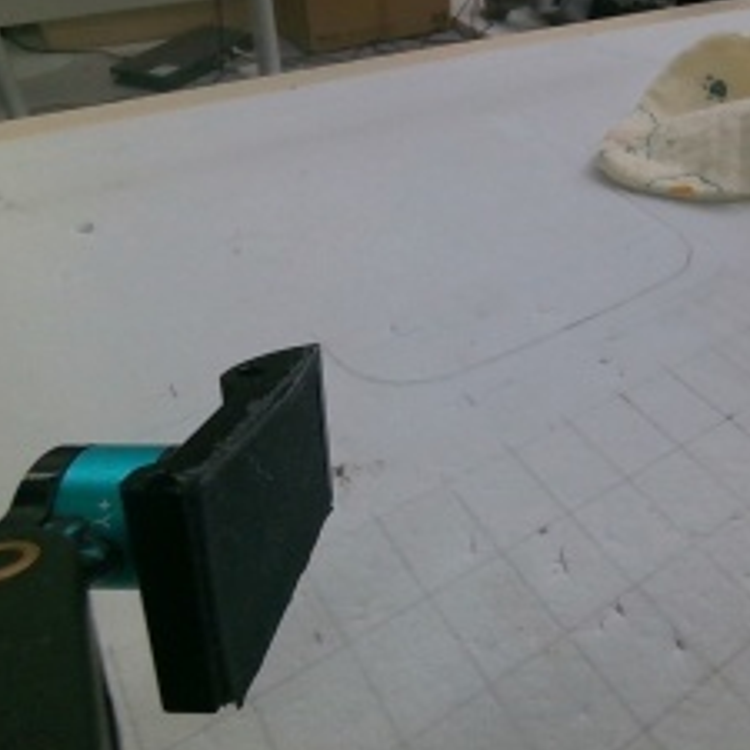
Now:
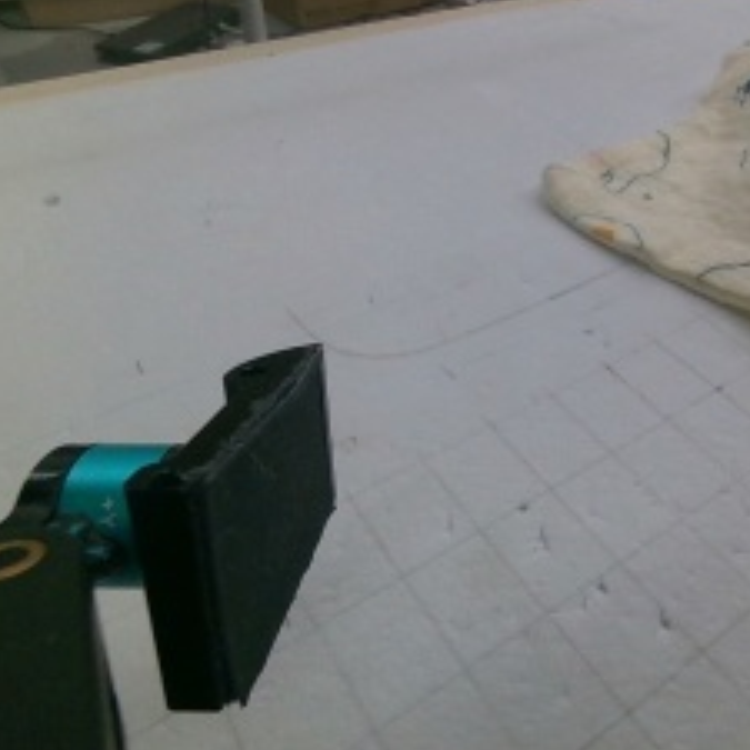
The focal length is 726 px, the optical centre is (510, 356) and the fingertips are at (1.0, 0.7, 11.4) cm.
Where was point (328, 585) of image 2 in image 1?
[357, 603]
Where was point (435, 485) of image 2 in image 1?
[457, 507]
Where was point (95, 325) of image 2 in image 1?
[129, 349]
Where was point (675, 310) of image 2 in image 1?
[687, 341]
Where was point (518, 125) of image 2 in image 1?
[532, 157]
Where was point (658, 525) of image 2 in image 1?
[672, 549]
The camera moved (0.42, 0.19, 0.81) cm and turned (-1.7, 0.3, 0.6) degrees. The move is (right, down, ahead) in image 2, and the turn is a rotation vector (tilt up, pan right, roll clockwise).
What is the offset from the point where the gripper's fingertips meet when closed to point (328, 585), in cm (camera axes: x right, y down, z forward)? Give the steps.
Match in image 1: (357, 603)
Lens distortion: small
Without the rotation = (357, 603) rotated by (1.7, -0.3, -0.6) degrees = (357, 581)
Shift in x = 357 - 328 = 29 px
Pixels from centre = 357 - 510 = -153 px
Depth = (focal length × move right - pixels from centre × move ahead) / shift = (726 × 0.42 - (-153) × 0.81) / 29 = (304.92 - (-123.93)) / 29 = 428.85 / 29 = 14.8 cm
Right of the camera = (x - centre x) × depth / focal length = (328 - 510) × 14.8 / 726 = -3.7 cm
Down from the camera = (y - centre y) × depth / focal length = (585 - 356) × 14.8 / 726 = 4.7 cm
Offset = (right, down, depth) - fingertips = (-3.7, 4.7, 14.8) - (1.0, 0.7, 11.4) = (-4.7, 4.0, 3.4) cm
If I closed now, would that point be between the fingertips? no
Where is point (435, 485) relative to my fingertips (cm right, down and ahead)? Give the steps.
Match in image 1: (457, 507)
Lens distortion: small
Without the rotation = (457, 507) rotated by (1.7, -0.3, -0.6) degrees = (455, 485)
Shift in x = 455 - 435 = 20 px
Pixels from centre = 455 - 510 = -55 px
Depth = (focal length × move right - pixels from centre × move ahead) / shift = (726 × 0.42 - (-55) × 0.81) / 20 = (304.92 - (-44.55)) / 20 = 349.47 / 20 = 17.5 cm
Right of the camera = (x - centre x) × depth / focal length = (435 - 510) × 17.5 / 726 = -1.8 cm
Down from the camera = (y - centre y) × depth / focal length = (485 - 356) × 17.5 / 726 = 3.1 cm
Offset = (right, down, depth) - fingertips = (-1.8, 3.1, 17.5) - (1.0, 0.7, 11.4) = (-2.8, 2.4, 6.1) cm
If I closed now, would that point be between the fingertips? no
